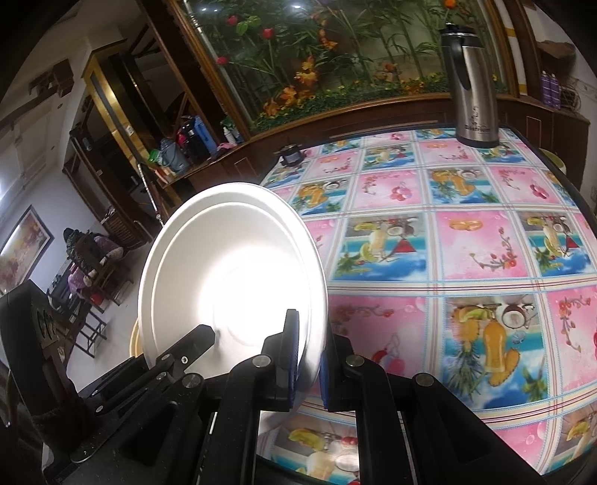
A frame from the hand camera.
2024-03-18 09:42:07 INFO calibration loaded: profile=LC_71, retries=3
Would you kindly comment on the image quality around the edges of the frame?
Wide-angle distortion with dark corners

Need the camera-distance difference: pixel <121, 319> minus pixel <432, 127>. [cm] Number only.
143.7

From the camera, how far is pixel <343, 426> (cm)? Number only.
17.0

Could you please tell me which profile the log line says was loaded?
The log line says the profile loaded was LC_71.

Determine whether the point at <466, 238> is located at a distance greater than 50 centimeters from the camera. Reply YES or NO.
NO

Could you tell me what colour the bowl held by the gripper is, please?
The bowl is white.

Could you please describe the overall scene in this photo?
A black gripper is holding a bowl up beside a table with a patterned covering, and a tall metal flask stands at the far end. Behind the table is a large wood-framed panel filled with plants and flowers. To the left, the room opens onto an area with chairs and a framed picture on the wall.

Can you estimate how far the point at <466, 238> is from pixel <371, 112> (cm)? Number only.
118.2

